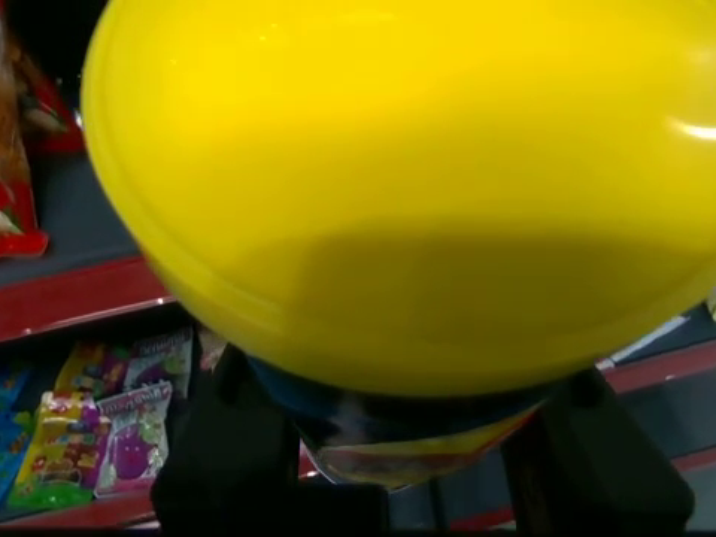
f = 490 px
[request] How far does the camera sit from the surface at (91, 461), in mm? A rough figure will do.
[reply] 669 mm
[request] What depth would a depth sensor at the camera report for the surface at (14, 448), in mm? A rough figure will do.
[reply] 709 mm
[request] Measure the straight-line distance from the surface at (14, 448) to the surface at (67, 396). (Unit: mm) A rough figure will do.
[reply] 100 mm
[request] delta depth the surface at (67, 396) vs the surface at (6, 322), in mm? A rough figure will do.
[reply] 380 mm
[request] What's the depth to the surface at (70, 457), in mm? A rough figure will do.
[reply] 677 mm
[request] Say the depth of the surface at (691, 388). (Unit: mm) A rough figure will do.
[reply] 1079 mm
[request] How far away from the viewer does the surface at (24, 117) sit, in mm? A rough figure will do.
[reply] 444 mm
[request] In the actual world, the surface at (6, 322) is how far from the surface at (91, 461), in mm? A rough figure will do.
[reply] 405 mm
